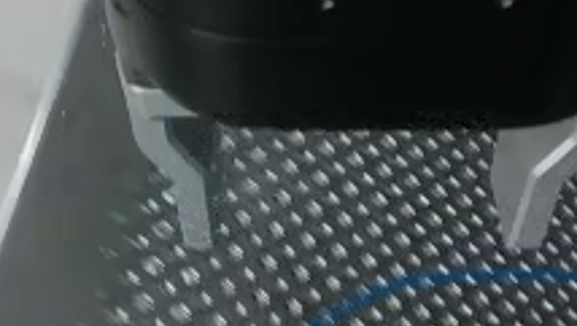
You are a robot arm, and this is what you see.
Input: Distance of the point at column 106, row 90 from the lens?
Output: approx. 43.9cm
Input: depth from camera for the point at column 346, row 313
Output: approx. 45.3cm
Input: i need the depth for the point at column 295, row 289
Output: approx. 44.6cm
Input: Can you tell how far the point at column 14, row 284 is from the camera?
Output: approx. 38.7cm
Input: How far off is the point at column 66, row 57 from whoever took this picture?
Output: approx. 43.8cm
